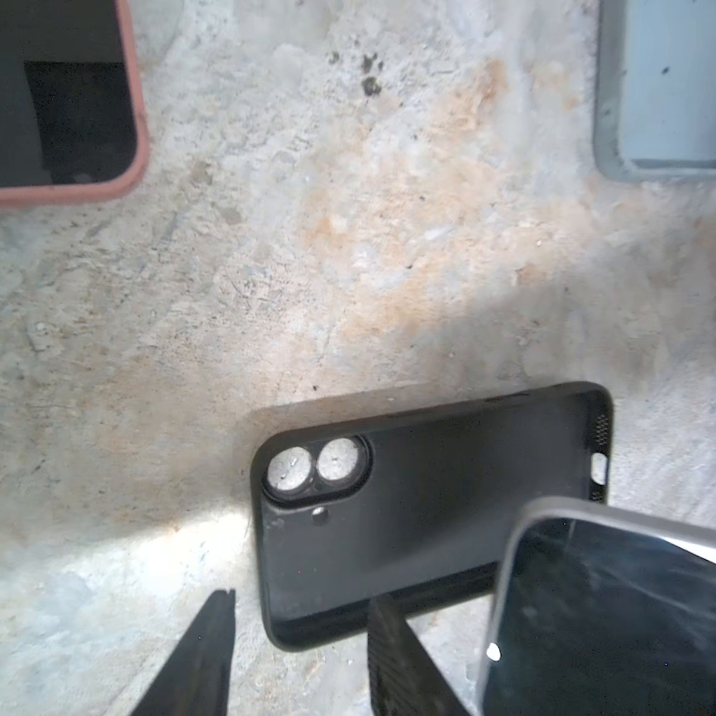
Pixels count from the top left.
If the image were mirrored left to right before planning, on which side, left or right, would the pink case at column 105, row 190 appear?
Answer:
right
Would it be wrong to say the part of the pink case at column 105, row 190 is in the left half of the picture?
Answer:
no
